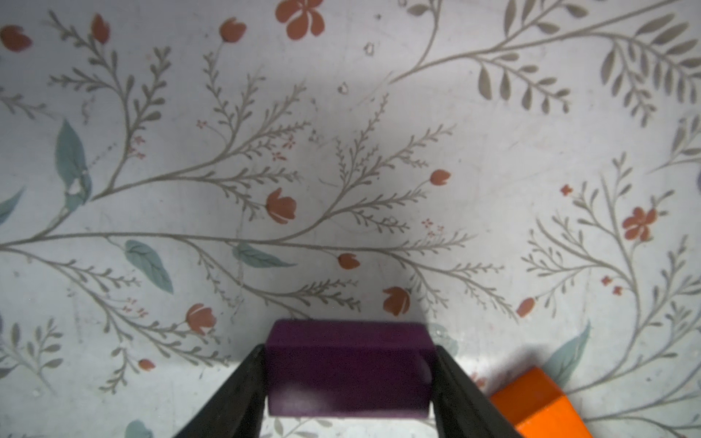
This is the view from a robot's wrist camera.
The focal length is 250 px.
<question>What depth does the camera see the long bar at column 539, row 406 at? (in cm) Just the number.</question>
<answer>9.2</answer>
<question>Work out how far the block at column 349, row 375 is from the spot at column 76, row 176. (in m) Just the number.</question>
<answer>0.116</answer>
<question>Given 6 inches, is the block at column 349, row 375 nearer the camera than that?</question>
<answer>yes</answer>
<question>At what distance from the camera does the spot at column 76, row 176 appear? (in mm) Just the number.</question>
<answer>86</answer>
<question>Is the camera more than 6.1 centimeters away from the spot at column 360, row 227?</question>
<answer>yes</answer>
